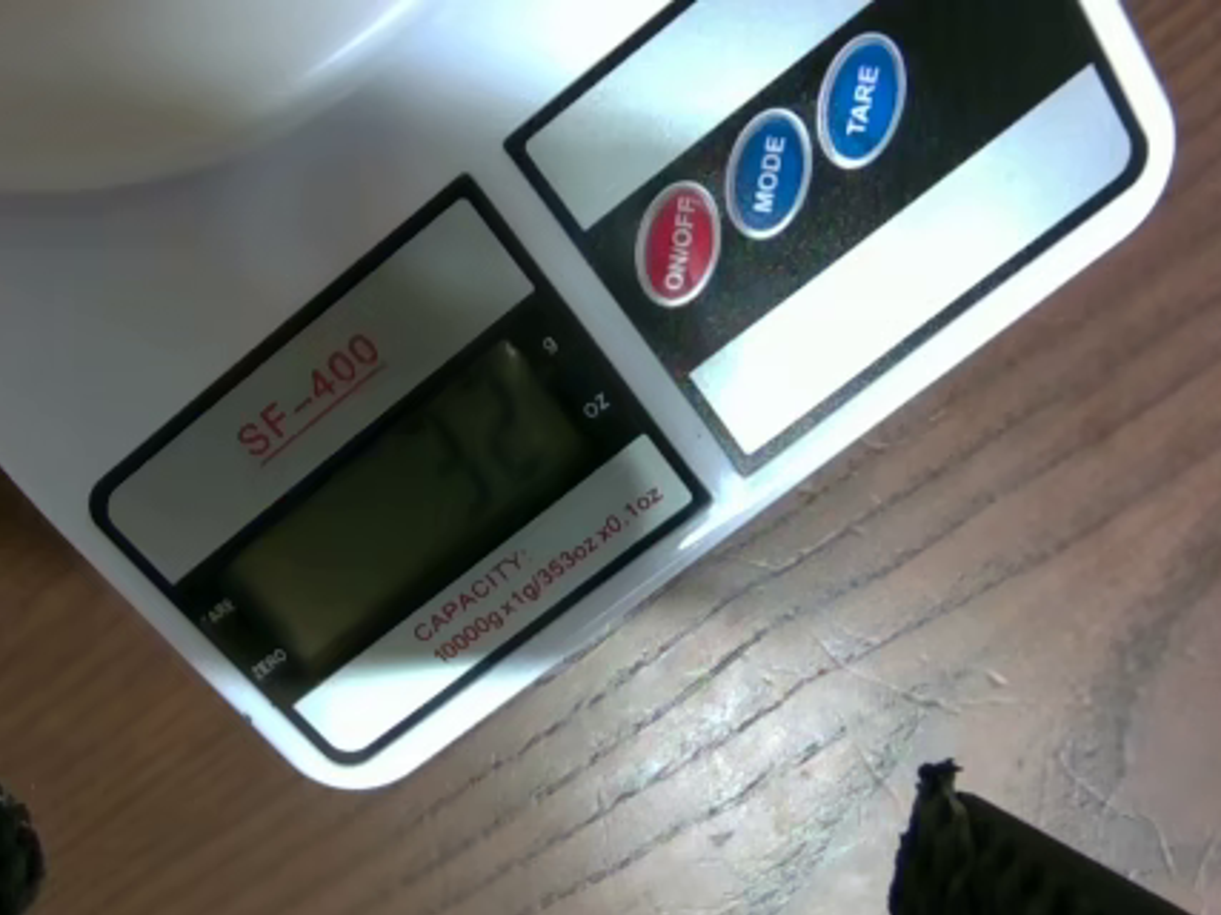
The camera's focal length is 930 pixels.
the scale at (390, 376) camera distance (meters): 0.124
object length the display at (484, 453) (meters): 0.051
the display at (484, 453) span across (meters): 0.021
